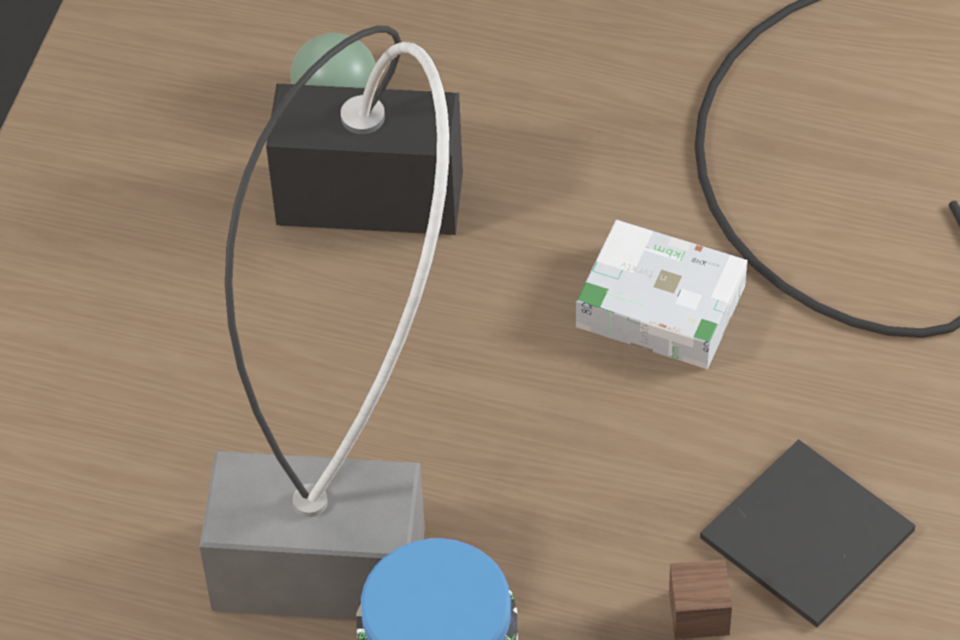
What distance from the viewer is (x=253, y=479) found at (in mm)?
1713

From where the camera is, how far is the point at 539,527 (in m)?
1.78

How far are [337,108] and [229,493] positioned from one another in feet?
0.92

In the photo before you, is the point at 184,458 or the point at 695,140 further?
the point at 695,140

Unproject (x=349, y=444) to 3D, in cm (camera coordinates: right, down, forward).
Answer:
(-7.2, 6.9, 165.7)

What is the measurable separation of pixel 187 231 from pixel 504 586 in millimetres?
405

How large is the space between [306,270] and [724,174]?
10.87 inches

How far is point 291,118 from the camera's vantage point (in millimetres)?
1858

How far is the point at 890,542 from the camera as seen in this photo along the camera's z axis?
69.23 inches

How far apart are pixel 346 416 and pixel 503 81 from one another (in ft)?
0.93

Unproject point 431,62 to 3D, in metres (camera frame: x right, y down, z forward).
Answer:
(-0.026, -0.140, 1.632)

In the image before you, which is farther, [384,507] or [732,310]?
[732,310]

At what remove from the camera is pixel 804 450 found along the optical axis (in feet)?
5.90

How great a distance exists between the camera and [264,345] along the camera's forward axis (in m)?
1.86

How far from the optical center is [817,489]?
5.843 ft

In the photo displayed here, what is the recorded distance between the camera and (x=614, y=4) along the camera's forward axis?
6.620 feet

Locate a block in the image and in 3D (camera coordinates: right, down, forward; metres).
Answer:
(700, 599), at (0.126, 0.159, 1.710)

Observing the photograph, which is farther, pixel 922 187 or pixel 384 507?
pixel 922 187
